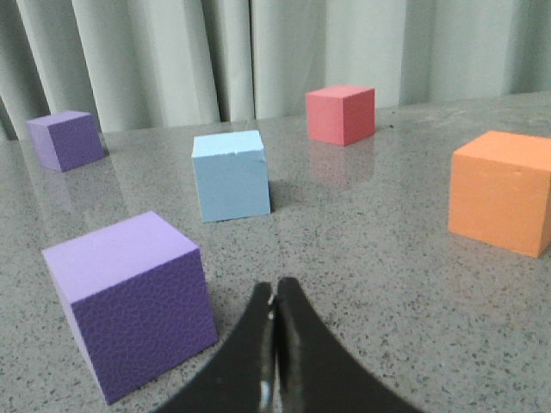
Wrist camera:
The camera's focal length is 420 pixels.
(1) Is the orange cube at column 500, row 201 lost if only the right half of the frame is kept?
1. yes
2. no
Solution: 2
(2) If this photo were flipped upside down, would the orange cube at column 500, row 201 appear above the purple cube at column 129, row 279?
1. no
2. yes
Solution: 1
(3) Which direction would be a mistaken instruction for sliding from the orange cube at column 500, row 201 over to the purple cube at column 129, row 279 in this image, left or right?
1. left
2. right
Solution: 2
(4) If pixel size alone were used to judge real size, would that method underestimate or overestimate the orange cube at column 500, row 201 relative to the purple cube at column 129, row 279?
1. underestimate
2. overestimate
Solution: 1
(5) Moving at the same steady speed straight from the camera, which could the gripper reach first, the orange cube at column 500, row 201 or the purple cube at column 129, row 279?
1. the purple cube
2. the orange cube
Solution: 1
